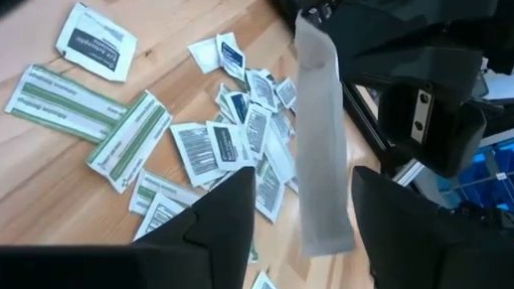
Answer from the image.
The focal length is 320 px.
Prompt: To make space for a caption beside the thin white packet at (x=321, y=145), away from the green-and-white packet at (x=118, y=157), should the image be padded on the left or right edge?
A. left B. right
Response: B

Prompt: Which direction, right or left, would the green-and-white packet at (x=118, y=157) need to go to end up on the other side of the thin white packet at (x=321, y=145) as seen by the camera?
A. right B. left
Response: A

